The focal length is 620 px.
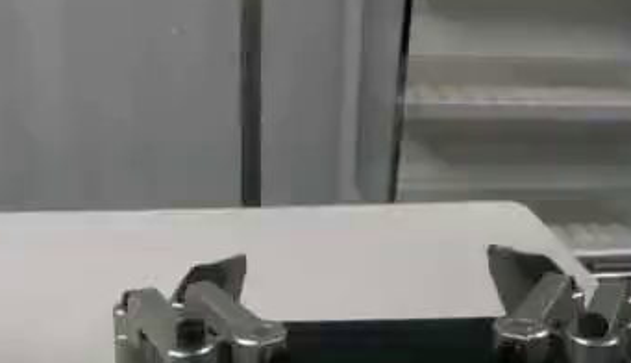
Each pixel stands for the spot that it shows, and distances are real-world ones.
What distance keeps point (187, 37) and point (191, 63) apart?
0.078m

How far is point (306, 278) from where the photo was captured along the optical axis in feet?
1.818

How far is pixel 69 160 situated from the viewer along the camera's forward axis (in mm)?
1908

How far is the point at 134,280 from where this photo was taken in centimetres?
54.5

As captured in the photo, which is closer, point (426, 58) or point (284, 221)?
point (284, 221)

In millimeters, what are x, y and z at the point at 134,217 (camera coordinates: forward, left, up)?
(646, 184, -36)

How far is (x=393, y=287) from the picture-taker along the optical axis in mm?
545

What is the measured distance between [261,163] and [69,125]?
0.584 m

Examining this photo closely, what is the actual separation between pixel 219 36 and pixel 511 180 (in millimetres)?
957

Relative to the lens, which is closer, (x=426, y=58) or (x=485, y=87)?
(x=485, y=87)

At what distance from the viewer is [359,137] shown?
5.210 feet

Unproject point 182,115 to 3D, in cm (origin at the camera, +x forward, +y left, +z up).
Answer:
(188.8, 40.2, 20.1)

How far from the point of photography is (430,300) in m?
0.529

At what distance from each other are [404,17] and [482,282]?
27.06 inches

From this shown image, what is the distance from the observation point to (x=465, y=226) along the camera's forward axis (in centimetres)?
65.0

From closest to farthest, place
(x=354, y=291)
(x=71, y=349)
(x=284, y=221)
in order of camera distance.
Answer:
1. (x=71, y=349)
2. (x=354, y=291)
3. (x=284, y=221)

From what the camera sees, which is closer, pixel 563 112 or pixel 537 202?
pixel 563 112

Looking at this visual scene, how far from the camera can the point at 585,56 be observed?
5.543ft

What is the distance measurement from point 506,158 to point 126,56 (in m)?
1.140

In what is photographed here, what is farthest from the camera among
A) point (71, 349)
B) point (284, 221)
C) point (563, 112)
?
point (563, 112)

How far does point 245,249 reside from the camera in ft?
1.963

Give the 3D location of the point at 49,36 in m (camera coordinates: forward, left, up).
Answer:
(1.766, 0.755, 0.414)

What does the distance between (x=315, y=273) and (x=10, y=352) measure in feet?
0.803
